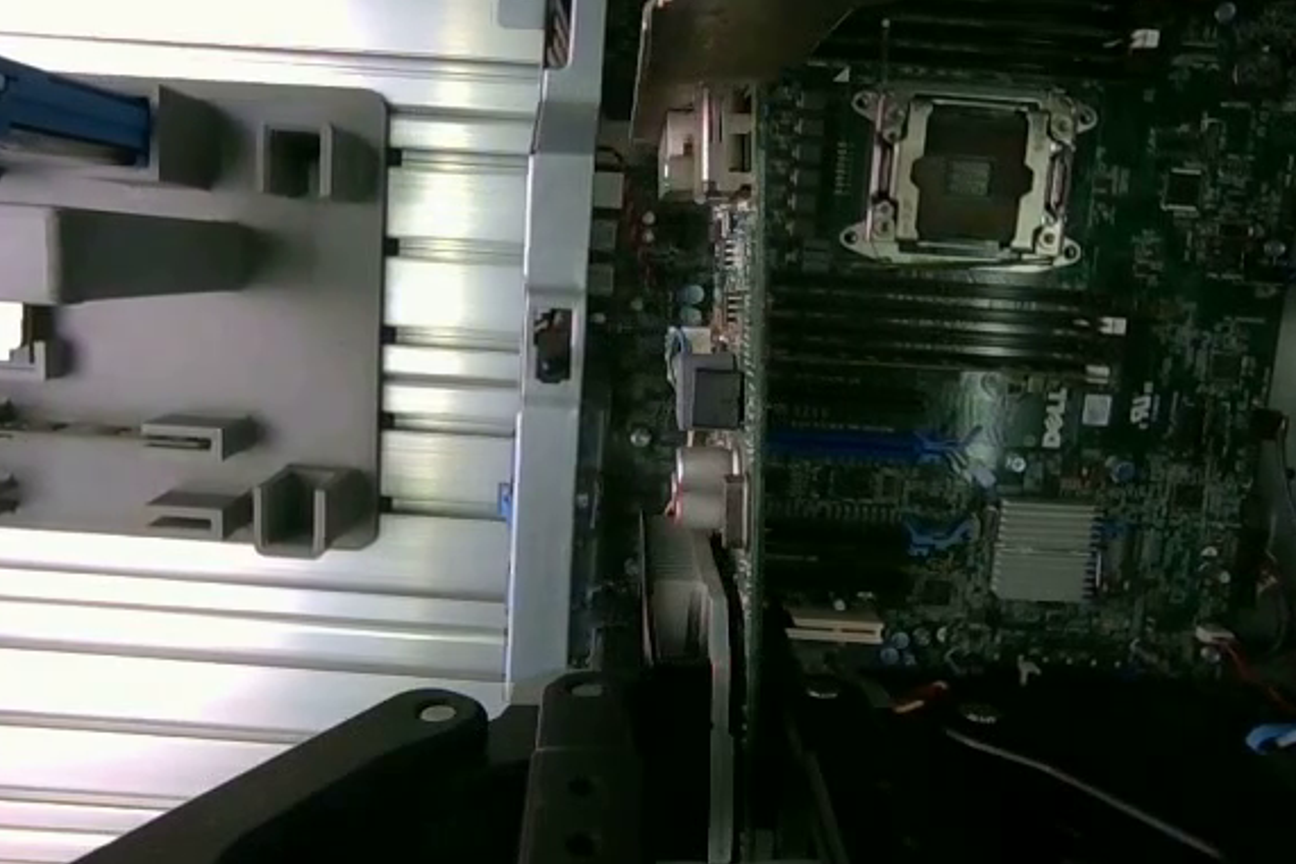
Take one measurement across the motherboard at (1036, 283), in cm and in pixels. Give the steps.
Physical size ~ 26.5 cm
Endpoints: (1036, 60), (1036, 665)
Size in pixels = 665 - 60 = 605 px
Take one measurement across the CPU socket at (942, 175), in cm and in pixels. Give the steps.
Physical size ~ 8.2 cm
Endpoints: (872, 173), (1070, 180)
Size in pixels = sqrt((1070 - 872)**2 + (180 - 173)**2) = 198 px
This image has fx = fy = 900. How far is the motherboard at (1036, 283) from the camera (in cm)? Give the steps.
Depth = focal length * physical size / size in pixels = 900 * 26.5 / 605 = 39.4 cm
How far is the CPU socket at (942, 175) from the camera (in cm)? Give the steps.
Depth = focal length * physical size / size in pixels = 900 * 8.2 / 198 = 37.3 cm
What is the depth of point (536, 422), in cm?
23.8
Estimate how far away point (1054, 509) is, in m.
0.39
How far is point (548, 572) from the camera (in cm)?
24.3
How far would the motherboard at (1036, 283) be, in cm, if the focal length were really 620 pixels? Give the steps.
Depth = focal length * physical size / size in pixels = 620 * 26.5 / 605 = 27.2 cm
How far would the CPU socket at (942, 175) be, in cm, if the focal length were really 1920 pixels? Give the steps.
Depth = focal length * physical size / size in pixels = 1920 * 8.2 / 198 = 79.5 cm
